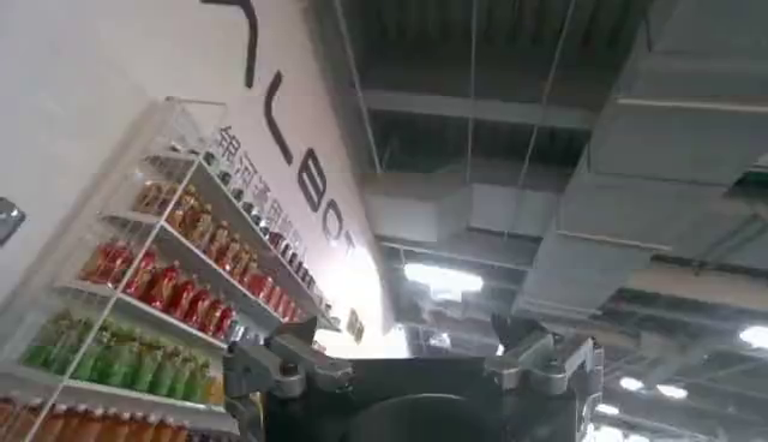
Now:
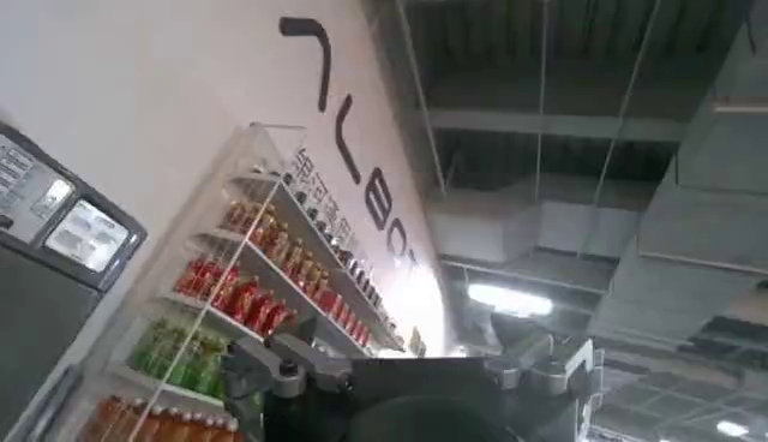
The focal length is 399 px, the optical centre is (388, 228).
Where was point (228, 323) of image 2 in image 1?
[144, 311]
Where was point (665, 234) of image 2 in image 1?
[579, 215]
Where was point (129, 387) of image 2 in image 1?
[24, 386]
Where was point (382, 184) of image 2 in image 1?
[315, 165]
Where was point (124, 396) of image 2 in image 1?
[18, 396]
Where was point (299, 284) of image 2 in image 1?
[225, 267]
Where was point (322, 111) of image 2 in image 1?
[248, 87]
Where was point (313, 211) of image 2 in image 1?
[239, 192]
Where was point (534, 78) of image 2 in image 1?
[465, 63]
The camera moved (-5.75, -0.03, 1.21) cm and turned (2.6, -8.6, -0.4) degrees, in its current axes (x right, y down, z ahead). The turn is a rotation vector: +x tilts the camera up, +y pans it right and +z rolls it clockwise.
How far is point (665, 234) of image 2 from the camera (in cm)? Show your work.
Match in image 1: (579, 215)
Lens distortion: small
Corrected for the turn = (579, 215) rotated by (-2.6, 8.6, 0.4) degrees = (659, 234)
Disparity in x = 659 - 665 = -6 px, too small to triangulate
Estimated depth ≈ 342.1 cm
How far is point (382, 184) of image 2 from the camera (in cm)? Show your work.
Match in image 1: (315, 165)
Lens distortion: small
Corrected for the turn = (315, 165) rotated by (-2.6, 8.6, 0.4) degrees = (376, 184)
Disparity in x = 376 - 382 = -6 px, too small to triangulate
Estimated depth ≈ 389.0 cm
